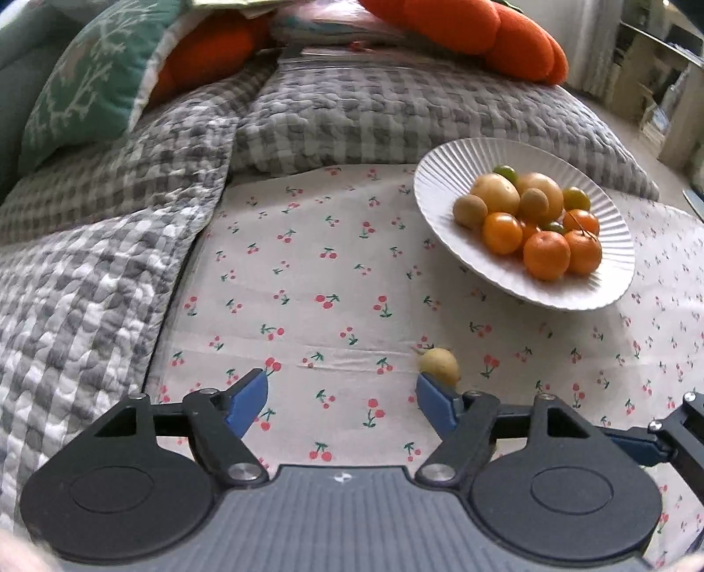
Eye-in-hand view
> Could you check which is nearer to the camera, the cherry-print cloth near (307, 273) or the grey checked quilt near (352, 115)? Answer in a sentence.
The cherry-print cloth is in front.
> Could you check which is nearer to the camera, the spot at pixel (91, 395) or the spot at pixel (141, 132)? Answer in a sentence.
The spot at pixel (91, 395) is in front.
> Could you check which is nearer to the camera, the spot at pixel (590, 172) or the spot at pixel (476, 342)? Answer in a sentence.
The spot at pixel (476, 342) is in front.
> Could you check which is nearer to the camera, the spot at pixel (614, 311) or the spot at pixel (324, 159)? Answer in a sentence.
The spot at pixel (614, 311) is in front.
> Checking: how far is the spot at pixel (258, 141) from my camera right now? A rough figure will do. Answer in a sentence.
That's 307 mm.
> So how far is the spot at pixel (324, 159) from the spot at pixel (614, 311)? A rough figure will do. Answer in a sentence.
The distance is about 324 mm.
